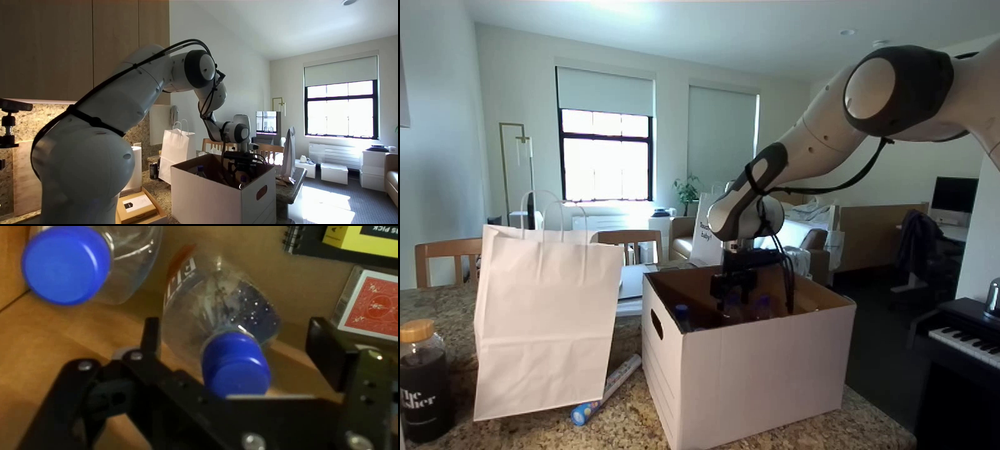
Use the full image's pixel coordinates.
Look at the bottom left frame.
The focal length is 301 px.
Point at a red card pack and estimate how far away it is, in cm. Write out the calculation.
Pixel: (392, 306)
Opposite edges: (381, 339), (395, 275)
Apparent size = √((395 − 381)² + (339 − 275)²) = 66 px
Actual size ≈ 6.7 cm
Depth = focal length × actual size ÷ apparent size = 301 × 6.7 ÷ 66 = 30.6 cm
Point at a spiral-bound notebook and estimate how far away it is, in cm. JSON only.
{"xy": [310, 236], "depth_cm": 27.7}
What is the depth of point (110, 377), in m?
0.11
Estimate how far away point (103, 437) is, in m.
0.13
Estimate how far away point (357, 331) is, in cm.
30.7
